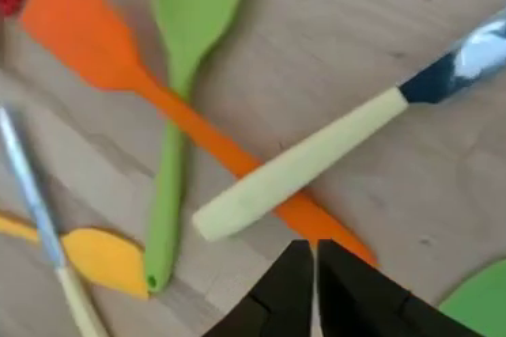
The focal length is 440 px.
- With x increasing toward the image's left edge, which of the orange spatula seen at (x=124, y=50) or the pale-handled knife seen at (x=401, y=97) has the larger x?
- The orange spatula.
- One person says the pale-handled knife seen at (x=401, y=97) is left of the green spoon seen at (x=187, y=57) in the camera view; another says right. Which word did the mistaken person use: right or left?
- Left.
